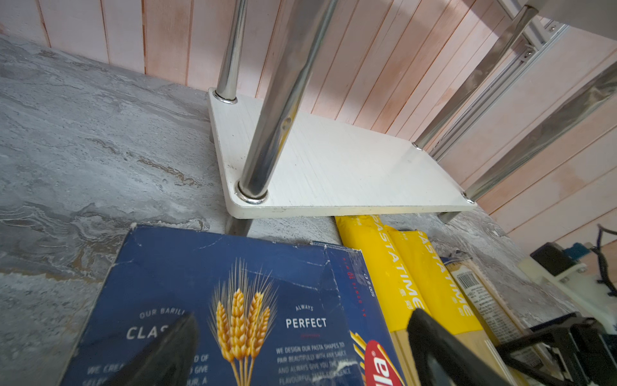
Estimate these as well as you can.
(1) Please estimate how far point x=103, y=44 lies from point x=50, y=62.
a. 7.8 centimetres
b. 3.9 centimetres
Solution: a
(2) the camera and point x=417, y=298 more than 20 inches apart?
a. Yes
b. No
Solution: b
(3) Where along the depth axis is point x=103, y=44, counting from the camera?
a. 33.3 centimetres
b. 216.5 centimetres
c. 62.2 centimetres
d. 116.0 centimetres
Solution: a
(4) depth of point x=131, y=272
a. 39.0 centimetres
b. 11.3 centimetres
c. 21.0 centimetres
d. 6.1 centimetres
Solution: b
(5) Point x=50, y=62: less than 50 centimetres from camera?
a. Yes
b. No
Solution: a
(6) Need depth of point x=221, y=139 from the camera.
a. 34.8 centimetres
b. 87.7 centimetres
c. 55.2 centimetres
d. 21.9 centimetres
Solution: d
